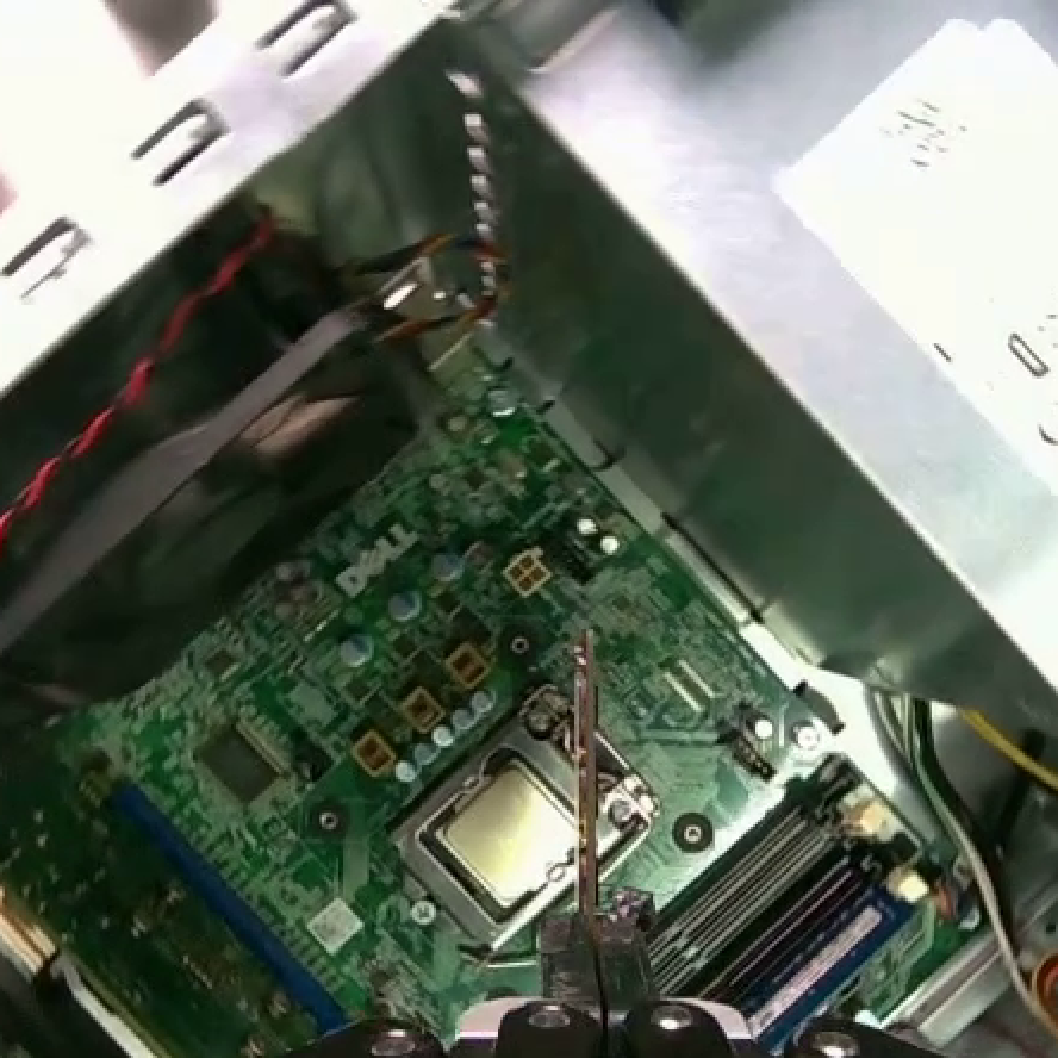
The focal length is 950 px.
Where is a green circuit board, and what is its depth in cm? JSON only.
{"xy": [327, 704], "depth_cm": 27.5}
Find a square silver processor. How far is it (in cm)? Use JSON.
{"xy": [492, 839], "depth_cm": 27.0}
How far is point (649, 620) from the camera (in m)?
0.278
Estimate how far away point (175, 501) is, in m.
0.147
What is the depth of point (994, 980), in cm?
28.4
